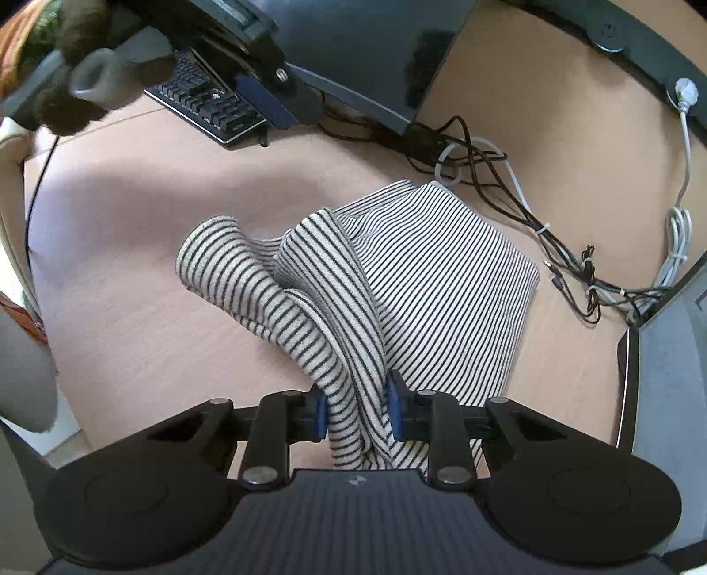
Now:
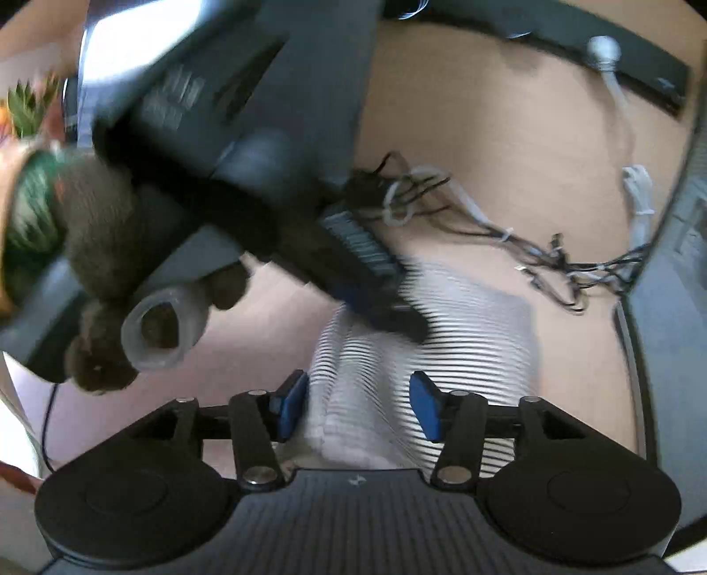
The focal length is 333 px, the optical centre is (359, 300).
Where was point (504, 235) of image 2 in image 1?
[540, 228]
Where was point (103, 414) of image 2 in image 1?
[112, 261]
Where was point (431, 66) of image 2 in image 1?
[519, 53]
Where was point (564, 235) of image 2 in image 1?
[595, 249]
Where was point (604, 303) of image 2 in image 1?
[614, 328]
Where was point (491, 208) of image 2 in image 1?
[535, 204]
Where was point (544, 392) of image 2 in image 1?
[533, 379]
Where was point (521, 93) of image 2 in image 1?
[595, 105]
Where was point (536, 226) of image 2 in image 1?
[573, 232]
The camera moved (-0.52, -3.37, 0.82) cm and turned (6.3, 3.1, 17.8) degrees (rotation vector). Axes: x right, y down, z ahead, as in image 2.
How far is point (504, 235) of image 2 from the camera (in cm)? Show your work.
Match in image 1: (540, 228)
Lens distortion: too large to triangulate
Depth by eye ≈ 43.1 cm
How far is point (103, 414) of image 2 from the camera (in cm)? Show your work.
Match in image 1: (112, 261)
Lens distortion: too large to triangulate
Depth by eye ≈ 18.7 cm
